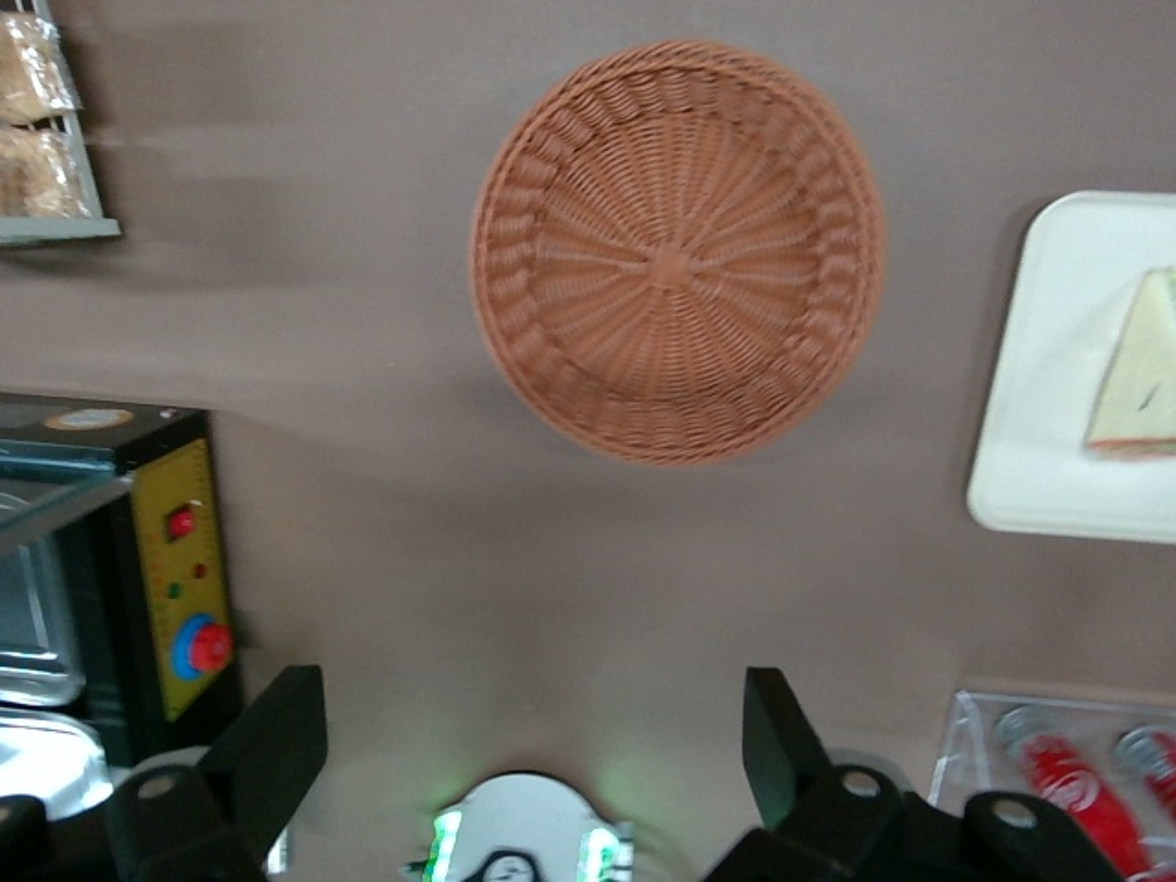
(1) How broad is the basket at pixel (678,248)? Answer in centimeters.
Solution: 29.0 cm
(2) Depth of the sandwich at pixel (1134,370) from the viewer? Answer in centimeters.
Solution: 55.1 cm
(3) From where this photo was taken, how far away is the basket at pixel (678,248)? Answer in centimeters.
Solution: 54.3 cm
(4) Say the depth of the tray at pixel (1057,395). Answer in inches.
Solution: 22.1 in
